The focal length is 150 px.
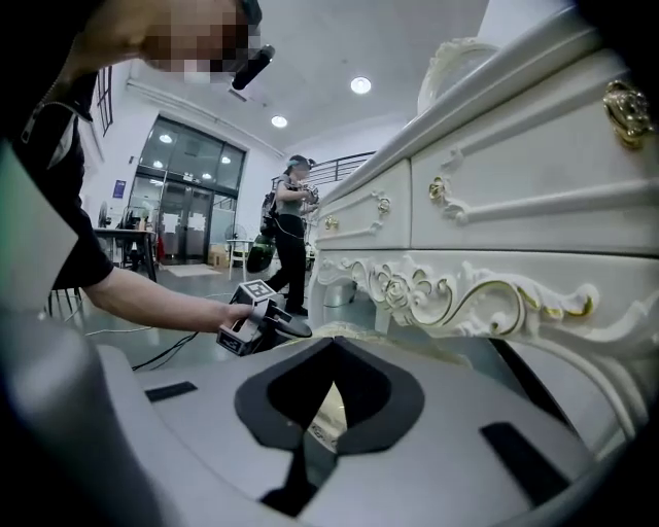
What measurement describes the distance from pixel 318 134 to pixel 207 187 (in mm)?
4086

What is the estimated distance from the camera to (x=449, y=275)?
0.384 feet

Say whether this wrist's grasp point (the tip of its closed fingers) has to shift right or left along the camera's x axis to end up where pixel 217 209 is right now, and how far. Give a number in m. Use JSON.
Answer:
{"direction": "left", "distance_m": 3.687}

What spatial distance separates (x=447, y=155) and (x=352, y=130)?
5712 millimetres

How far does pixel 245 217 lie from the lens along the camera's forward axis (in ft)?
15.658

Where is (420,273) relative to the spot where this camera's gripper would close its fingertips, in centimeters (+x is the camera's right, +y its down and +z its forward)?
(9.4, -4.2, 4.0)

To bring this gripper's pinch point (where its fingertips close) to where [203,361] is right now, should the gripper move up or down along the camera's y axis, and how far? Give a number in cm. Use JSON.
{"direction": "down", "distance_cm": 47.1}

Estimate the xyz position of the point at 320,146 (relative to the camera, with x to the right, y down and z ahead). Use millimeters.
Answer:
(-457, -3923, 4595)

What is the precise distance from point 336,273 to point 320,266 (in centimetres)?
9.5

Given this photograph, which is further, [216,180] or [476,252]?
[216,180]

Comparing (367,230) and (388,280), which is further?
(367,230)

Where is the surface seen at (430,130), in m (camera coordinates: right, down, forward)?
(0.101, -0.138, 0.118)

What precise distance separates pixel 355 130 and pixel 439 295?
5757 mm

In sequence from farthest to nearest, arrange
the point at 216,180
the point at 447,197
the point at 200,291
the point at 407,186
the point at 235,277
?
the point at 216,180 → the point at 235,277 → the point at 200,291 → the point at 407,186 → the point at 447,197

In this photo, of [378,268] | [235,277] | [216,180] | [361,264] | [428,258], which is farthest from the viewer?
[216,180]

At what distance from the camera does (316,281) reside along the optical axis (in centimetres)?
57.7

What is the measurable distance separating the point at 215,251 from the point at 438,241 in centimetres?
510.1

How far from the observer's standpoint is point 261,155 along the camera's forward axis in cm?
489.8

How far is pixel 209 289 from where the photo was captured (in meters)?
1.818

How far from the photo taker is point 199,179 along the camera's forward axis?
349.7 centimetres

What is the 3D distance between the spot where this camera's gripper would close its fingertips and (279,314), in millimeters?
251

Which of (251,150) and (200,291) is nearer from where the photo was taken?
(200,291)

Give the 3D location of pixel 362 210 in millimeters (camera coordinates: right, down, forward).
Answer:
(50, -90, 263)

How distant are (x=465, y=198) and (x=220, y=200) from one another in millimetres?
5876

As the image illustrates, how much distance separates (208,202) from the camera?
3.877 m

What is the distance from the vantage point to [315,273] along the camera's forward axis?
0.579 m

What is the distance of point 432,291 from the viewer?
130 mm
